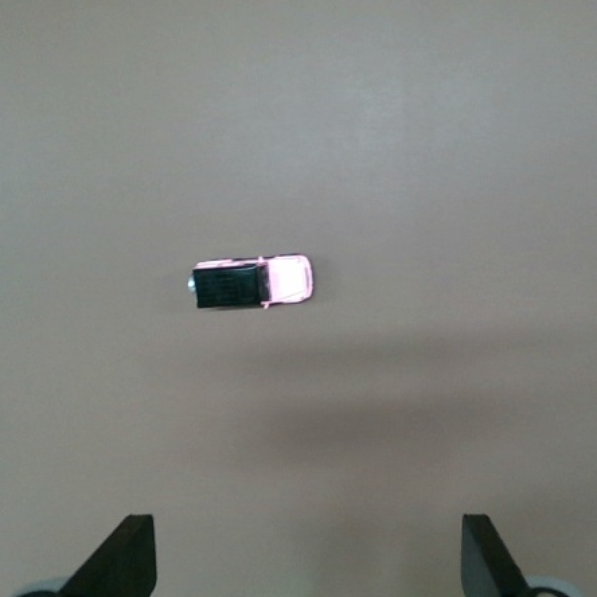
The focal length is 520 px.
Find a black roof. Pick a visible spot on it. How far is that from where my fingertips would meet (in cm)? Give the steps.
Where the fingertips would meet: pixel (310, 525), depth ≈ 16.4 cm
Black roof: pixel (221, 285), depth ≈ 55.2 cm
Ahead = object depth − fingertip depth = 55.2 − 16.4 = 38.8 cm
Right of the fingertips ≈ -11.8 cm
Down from the fingertips ≈ -10.8 cm
Straight-line distance = √(ahead² + right² + down²) = √(38.8² + (-11.8)² + (-10.8)²) = 42.0 cm
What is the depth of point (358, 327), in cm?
60.1
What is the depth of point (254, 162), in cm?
56.8
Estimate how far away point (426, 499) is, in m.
0.643
